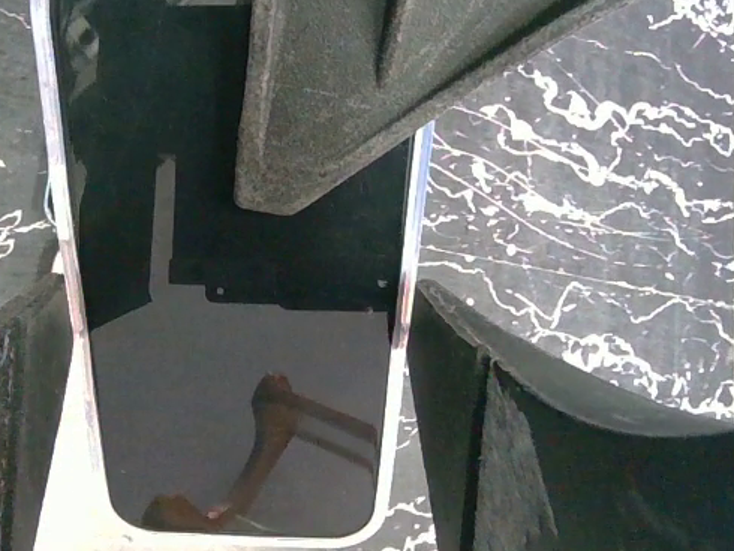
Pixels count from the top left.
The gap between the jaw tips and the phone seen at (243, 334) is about 1.3 centimetres.
